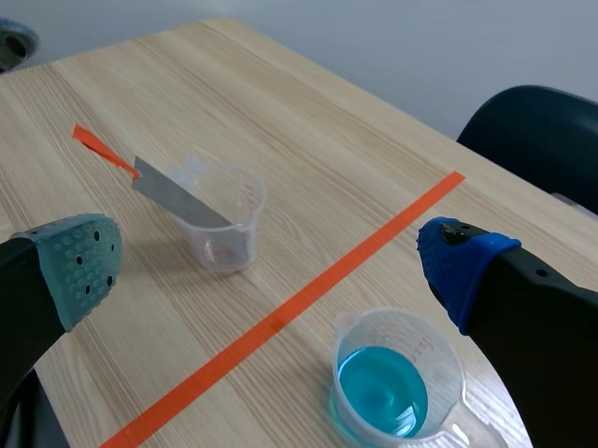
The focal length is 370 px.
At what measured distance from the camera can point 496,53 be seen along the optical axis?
962 mm

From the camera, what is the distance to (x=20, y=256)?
7.7 centimetres

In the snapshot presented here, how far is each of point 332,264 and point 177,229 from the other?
0.19 metres

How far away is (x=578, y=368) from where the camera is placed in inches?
2.51

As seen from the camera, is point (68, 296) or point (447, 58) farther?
point (447, 58)

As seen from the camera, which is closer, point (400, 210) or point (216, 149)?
point (400, 210)

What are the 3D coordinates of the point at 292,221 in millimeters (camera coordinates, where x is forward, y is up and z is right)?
(451, 1, -15)

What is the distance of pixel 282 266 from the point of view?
408mm

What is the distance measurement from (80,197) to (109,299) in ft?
0.53

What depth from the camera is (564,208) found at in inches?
19.50

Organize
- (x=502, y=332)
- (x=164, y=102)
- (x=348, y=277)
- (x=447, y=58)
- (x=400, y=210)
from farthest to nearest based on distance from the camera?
(x=447, y=58) → (x=164, y=102) → (x=400, y=210) → (x=348, y=277) → (x=502, y=332)

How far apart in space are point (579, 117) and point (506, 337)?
0.60 metres

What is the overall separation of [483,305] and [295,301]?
0.30 m

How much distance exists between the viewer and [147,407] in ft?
1.01

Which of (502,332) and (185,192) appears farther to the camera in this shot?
(185,192)

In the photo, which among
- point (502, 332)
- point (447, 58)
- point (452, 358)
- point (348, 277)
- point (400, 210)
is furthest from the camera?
point (447, 58)

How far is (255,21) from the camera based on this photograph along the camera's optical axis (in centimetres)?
84.5

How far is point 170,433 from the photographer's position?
0.970 feet

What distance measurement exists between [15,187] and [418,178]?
1.747 feet

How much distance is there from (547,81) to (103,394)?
4.137 ft

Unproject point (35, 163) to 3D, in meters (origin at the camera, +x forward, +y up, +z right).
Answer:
(0.489, 0.079, -0.366)

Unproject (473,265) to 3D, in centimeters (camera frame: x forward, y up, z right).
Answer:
(8.9, -1.1, 4.1)

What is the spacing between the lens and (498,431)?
31.2 centimetres
